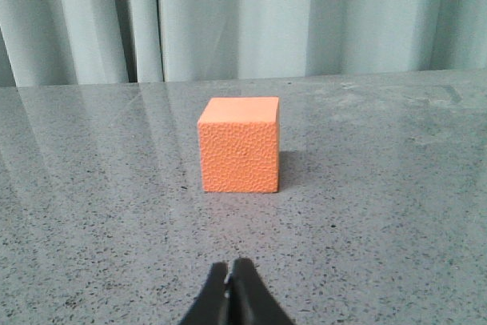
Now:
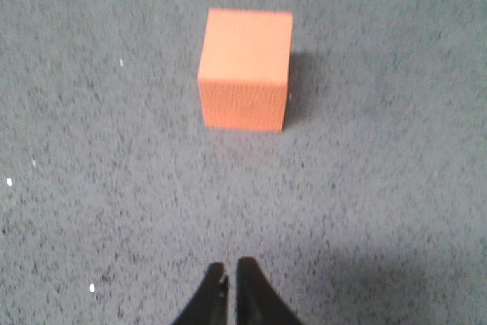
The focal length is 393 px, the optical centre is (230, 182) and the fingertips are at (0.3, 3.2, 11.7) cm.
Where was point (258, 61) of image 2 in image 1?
[250, 113]
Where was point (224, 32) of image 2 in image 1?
[222, 104]
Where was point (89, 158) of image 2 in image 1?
[85, 214]
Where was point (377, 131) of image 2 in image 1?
[370, 190]
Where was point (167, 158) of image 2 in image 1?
[162, 211]
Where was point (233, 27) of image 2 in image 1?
[229, 103]
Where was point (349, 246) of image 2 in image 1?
[358, 270]
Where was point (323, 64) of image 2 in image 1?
[312, 156]
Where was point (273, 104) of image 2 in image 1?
[265, 152]
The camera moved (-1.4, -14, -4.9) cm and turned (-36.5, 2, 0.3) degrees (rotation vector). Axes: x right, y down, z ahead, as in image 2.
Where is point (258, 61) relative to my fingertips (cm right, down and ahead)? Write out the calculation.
Match in image 1: (250, 113)
Lens distortion: small
Without the rotation = (250, 113) rotated by (36.5, -2, -0.3) degrees = (240, -231)
Parallax in y = -231 - 61 = -292 px
Pixels from centre = -231 - 182 = -413 px
Depth = (focal length * move down - pixels from centre * move ahead) / parallax = (393 * (-14) - (-413) * (-4.9)) / (-292) = (-5502 - 2023.7) / (-292) = -7525.7 / (-292) = 25.8 cm
Right of the camera = (x - centre x) * depth / focal length = (258 - 230) * 25.8 / 393 = 1.8 cm
Down from the camera = (y - centre y) * depth / focal length = (61 - 182) * 25.8 / 393 = -7.9 cm
From the fingertips = (right, down, depth) - fingertips = (1.8, -7.9, 25.8) - (0.3, 3.2, 11.7) = (1.5, -11.1, 14.1) cm
If I closed now, would that point be between the fingertips? no
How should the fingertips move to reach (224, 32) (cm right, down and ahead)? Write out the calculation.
Match in image 1: (222, 104)
Lens distortion: small
Without the rotation = (222, 104) rotated by (36.5, -2, -0.3) degrees = (199, -251)
Parallax in y = -251 - 32 = -283 px
Pixels from centre = -251 - 182 = -433 px
Depth = (focal length * move down - pixels from centre * move ahead) / parallax = (393 * (-14) - (-433) * (-4.9)) / (-283) = (-5502 - 2121.7) / (-283) = -7623.7 / (-283) = 26.9 cm
Right of the camera = (x - centre x) * depth / focal length = (224 - 230) * 26.9 / 393 = -0.4 cm
Down from the camera = (y - centre y) * depth / focal length = (32 - 182) * 26.9 / 393 = -10.3 cm
From the fingertips = (right, down, depth) - fingertips = (-0.4, -10.3, 26.9) - (0.3, 3.2, 11.7) = (-0.7, -13.5, 15.2) cm
If I closed now, would that point be between the fingertips? no
